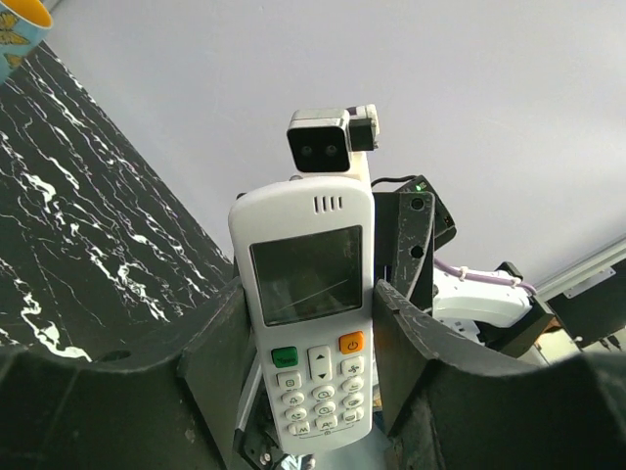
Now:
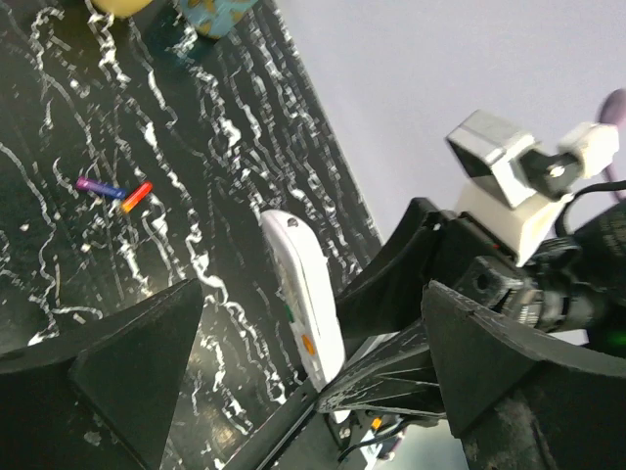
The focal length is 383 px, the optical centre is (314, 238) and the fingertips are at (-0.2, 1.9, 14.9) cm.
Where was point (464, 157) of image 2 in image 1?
[304, 140]
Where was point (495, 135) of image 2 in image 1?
[328, 114]
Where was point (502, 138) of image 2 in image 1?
[335, 114]
